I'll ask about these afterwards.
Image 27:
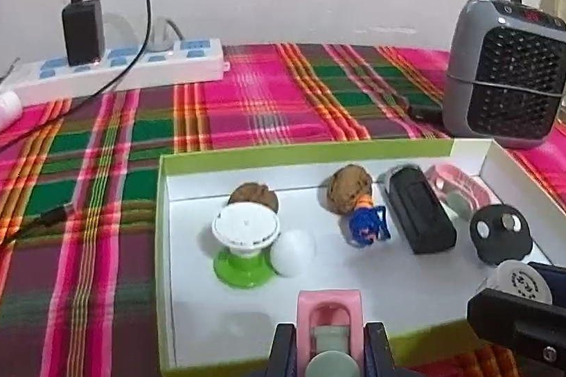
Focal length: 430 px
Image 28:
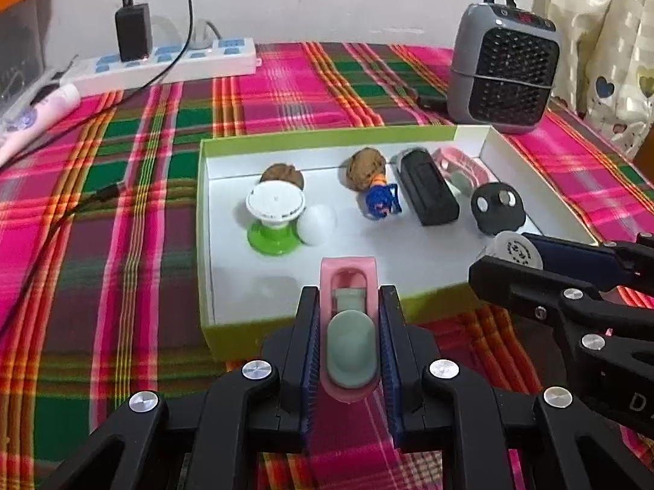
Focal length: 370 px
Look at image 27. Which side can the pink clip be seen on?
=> right
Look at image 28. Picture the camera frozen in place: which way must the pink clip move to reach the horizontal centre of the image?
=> left
